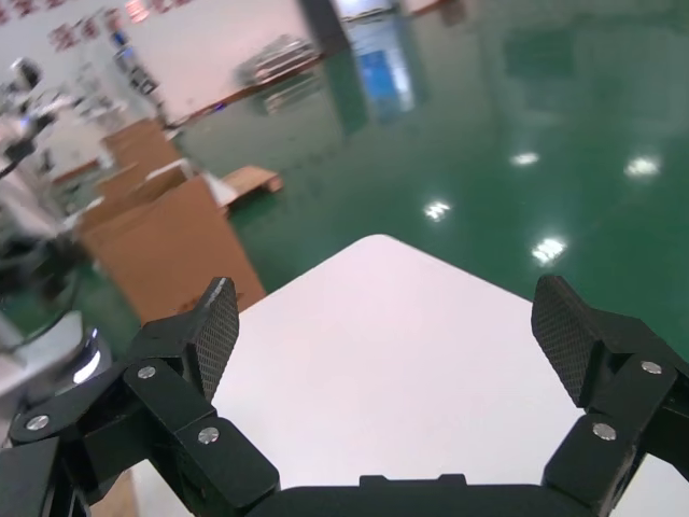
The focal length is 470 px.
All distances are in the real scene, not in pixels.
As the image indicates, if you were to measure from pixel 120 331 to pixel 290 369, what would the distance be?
2277mm

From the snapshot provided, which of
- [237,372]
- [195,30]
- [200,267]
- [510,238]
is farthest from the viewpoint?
[195,30]

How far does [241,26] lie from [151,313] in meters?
5.285

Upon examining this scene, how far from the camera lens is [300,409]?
0.658 meters

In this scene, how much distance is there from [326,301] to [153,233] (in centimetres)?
88.3

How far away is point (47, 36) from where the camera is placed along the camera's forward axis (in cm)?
492.8

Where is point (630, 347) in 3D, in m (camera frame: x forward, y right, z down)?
(0.104, 0.065, 0.020)

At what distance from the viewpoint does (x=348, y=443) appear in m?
0.582

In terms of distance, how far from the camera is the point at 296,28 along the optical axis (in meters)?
6.192

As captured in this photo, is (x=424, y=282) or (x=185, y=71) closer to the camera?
(x=424, y=282)

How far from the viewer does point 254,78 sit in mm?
6173

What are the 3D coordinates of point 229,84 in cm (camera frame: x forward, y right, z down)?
(601.2, -145.1, -220.6)

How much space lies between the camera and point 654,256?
183.2 cm

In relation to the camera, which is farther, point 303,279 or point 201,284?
point 201,284

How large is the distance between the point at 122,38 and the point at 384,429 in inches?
233.19

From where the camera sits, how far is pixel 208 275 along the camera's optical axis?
163.6cm

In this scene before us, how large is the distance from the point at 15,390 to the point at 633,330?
2.511 metres

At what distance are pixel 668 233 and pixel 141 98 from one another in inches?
216.71

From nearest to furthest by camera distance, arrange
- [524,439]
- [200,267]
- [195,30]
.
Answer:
[524,439], [200,267], [195,30]

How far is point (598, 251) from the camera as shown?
1.966 meters

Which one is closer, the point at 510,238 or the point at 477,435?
the point at 477,435

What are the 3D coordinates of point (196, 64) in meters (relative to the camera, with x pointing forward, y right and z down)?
(5.729, -1.785, -2.347)

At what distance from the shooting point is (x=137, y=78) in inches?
214.51
